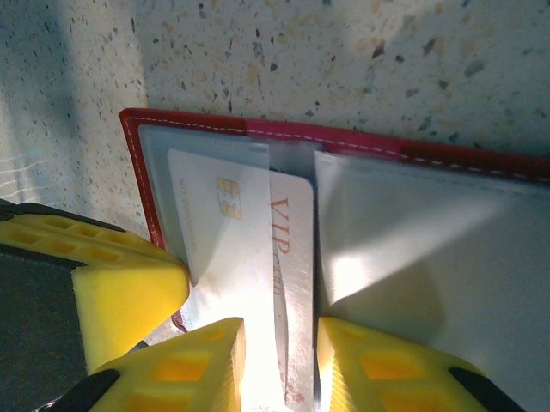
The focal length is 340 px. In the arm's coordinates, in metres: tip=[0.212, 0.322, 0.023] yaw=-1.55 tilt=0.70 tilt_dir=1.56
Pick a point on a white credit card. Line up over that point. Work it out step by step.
White credit card: at (290, 190)
Spot straight below the gripper: (296, 320)
Gap right in the picture ~ -0.002 m
Gap up in the picture ~ 0.040 m
Picture right, in the arm's axes = (cos(yaw), sin(yaw)) = (cos(-1.55), sin(-1.55)) = (0.021, -1.000)
Picture up, in the arm's axes = (-sin(yaw), cos(yaw)) = (1.000, 0.021)
Move = gap right * picture right + gap up * picture up = -0.002 * (0.021, -1.000) + 0.040 * (1.000, 0.021) = (0.040, 0.003) m
Goal = tip + move = (0.212, 0.322) + (0.040, 0.003) = (0.252, 0.325) m
Distance to move = sqrt(0.040**2 + 0.003**2) = 0.040 m
Lined up before the move (within 0.02 m)? 0.040 >= 0.02, so no
